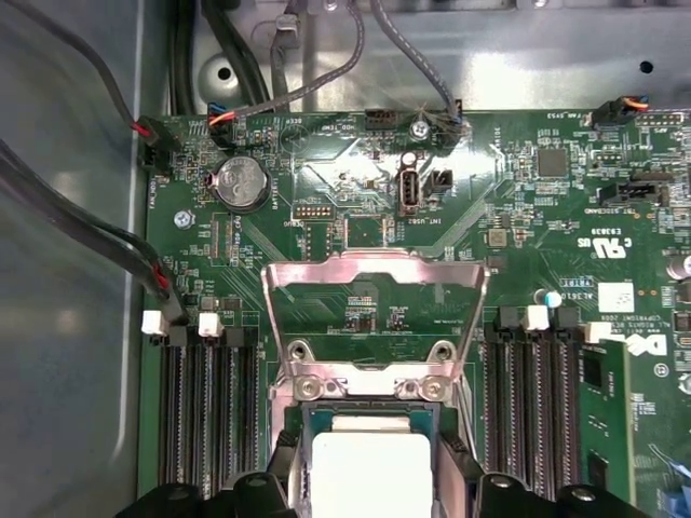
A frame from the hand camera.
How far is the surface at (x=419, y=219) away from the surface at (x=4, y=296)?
That's roughly 13.3 cm.
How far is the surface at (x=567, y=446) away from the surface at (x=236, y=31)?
That's roughly 22.0 cm.
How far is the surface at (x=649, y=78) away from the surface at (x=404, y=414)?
That's roughly 17.7 cm.
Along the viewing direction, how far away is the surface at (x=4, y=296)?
Roughly 10.7 cm from the viewpoint.
